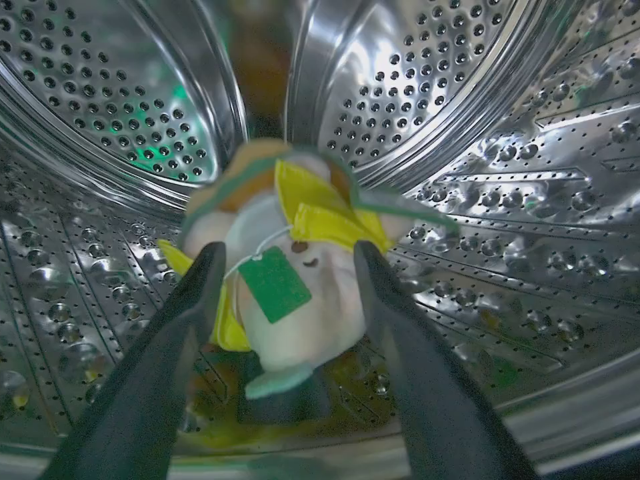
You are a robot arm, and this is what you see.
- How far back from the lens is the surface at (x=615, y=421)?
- 0.094m
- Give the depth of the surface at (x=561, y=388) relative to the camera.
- 0.108m
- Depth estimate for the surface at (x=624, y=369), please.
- 0.103m
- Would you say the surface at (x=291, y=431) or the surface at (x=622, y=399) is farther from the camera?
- the surface at (x=291, y=431)
